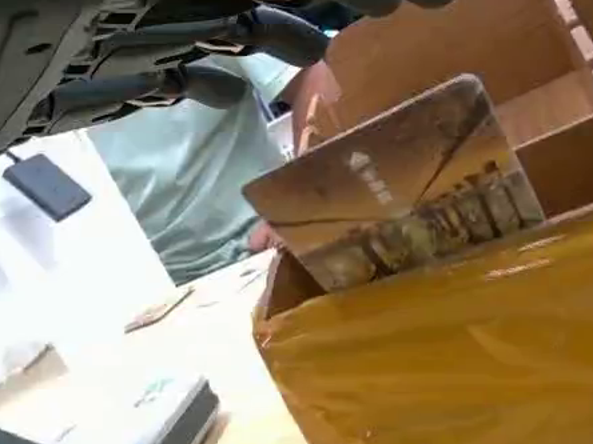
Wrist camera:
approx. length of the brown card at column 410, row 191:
2 inches.
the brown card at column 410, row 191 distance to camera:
5 inches.
